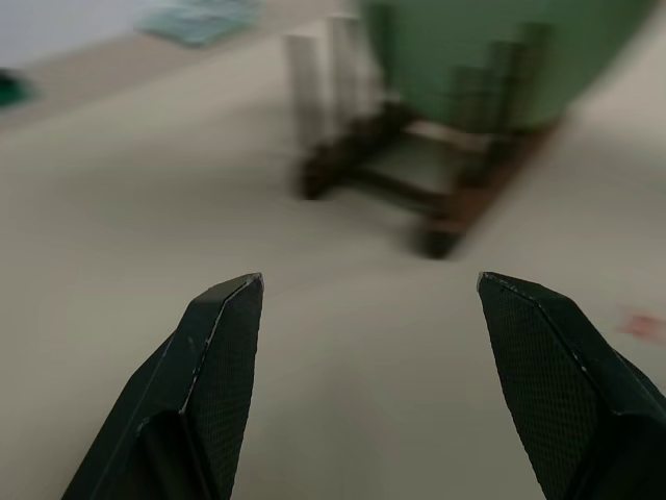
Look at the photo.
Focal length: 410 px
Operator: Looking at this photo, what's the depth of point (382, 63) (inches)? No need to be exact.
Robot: About 10 inches.
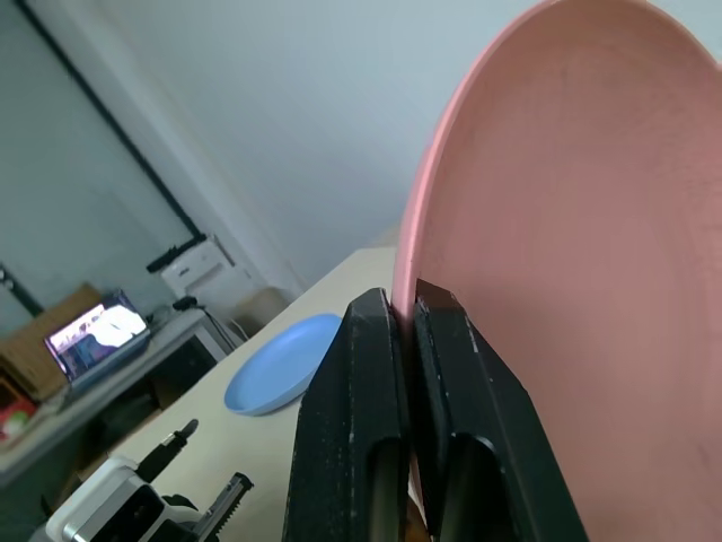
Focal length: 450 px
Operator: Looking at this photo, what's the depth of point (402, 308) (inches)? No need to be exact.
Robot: About 3 inches.
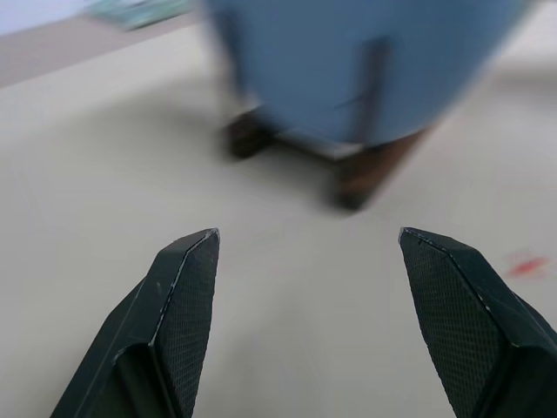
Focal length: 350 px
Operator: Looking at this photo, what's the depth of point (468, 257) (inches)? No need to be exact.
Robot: About 3 inches.
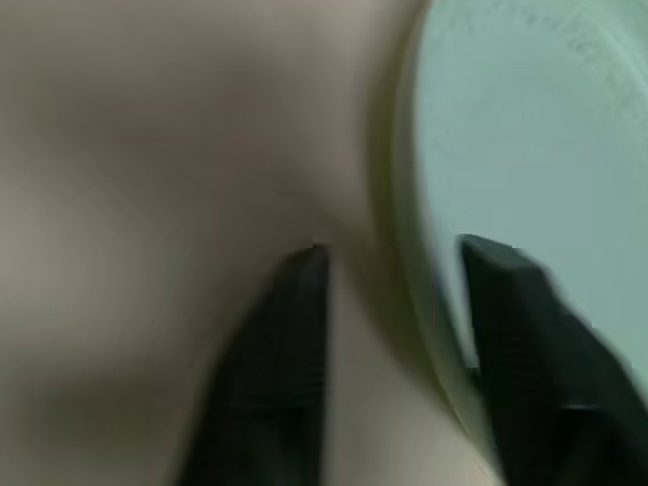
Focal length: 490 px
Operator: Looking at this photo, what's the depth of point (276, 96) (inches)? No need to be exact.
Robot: About 5 inches.
